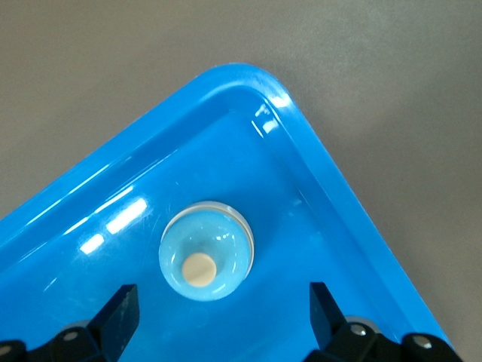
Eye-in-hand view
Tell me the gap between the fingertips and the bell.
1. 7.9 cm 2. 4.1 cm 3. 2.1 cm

3. 2.1 cm

